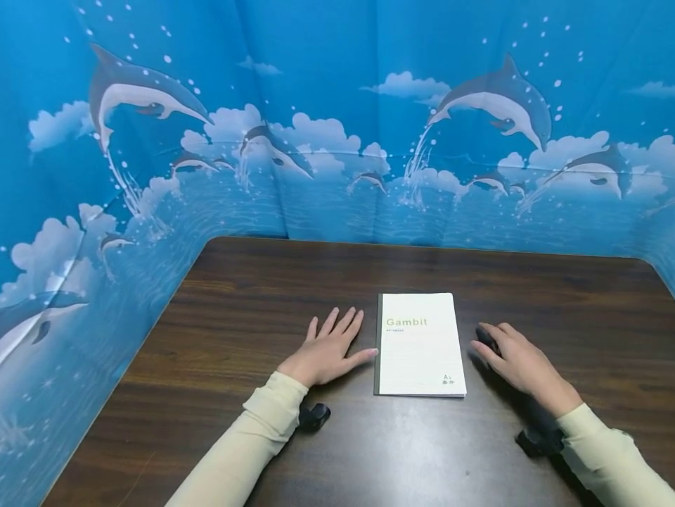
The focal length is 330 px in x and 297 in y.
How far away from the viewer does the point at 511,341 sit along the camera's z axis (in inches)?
18.83

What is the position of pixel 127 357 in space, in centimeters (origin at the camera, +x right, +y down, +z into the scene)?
(-35.1, 19.5, 61.6)

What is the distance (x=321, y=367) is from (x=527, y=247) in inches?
20.73

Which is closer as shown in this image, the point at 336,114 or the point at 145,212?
the point at 336,114

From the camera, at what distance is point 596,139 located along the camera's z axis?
1.579 feet

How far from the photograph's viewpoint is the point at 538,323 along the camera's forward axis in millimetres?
569

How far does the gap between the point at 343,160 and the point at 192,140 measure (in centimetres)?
27.7

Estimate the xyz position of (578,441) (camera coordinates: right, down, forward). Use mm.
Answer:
(290, 252, 366)

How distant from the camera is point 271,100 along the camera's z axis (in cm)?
53.6

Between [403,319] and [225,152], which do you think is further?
[225,152]

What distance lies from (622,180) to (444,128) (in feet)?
1.100

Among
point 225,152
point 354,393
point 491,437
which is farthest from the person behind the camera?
point 225,152

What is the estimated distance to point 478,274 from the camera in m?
0.665

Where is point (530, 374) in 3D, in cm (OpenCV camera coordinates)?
(26.7, 18.7, 43.1)

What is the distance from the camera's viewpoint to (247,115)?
599 millimetres

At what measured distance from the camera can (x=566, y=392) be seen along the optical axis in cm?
40.3

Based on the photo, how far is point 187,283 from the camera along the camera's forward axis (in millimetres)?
742

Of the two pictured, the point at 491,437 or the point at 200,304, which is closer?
the point at 491,437

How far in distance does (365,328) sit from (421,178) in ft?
1.087

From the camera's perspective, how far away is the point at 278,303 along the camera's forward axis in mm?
663

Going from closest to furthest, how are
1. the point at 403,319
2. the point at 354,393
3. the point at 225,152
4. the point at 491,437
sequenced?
the point at 491,437 < the point at 354,393 < the point at 403,319 < the point at 225,152

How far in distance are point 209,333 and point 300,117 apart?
44.6 cm

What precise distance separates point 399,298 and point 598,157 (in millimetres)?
438
